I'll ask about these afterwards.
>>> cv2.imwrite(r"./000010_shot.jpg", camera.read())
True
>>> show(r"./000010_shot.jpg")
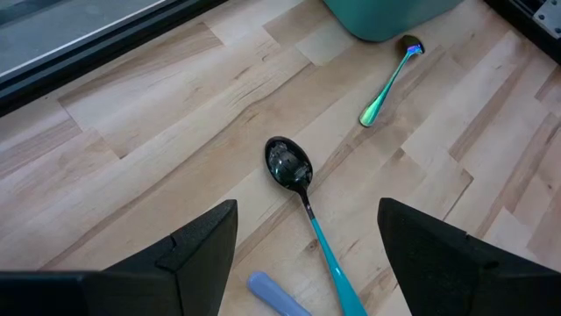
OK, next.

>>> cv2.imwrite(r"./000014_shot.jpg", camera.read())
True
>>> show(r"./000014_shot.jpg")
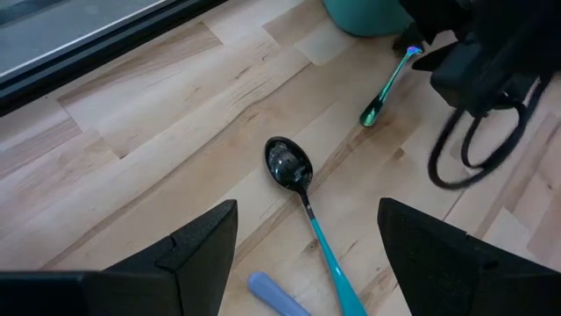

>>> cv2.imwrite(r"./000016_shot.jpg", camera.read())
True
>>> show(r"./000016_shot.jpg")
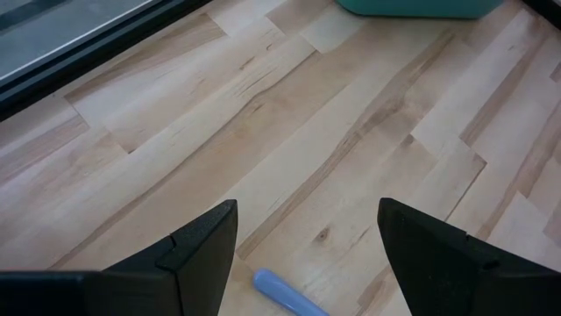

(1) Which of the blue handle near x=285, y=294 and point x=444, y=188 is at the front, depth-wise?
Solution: blue handle near x=285, y=294
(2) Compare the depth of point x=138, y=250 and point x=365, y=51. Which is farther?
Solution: point x=365, y=51
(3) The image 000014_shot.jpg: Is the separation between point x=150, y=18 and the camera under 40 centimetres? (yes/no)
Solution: Yes
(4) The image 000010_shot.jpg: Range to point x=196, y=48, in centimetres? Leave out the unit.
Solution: 31.6
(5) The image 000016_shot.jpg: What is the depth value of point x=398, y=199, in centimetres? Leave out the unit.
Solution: 29.1
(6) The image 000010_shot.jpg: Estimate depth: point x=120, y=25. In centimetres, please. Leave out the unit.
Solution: 29.1
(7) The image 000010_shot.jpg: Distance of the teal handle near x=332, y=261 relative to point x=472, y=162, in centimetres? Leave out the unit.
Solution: 21.7
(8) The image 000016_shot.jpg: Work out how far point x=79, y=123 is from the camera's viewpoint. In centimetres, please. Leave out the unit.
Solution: 26.4
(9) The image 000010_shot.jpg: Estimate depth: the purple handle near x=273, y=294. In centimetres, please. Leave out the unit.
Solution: 24.2
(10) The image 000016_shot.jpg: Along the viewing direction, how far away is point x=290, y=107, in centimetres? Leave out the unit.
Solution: 30.5
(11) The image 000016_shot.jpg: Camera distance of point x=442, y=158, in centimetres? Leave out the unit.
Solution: 31.5
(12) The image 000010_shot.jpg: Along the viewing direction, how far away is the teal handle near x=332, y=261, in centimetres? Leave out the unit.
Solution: 26.1
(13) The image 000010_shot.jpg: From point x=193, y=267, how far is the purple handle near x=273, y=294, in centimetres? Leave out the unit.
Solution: 19.7
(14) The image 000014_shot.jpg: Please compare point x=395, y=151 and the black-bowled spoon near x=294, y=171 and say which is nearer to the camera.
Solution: black-bowled spoon near x=294, y=171
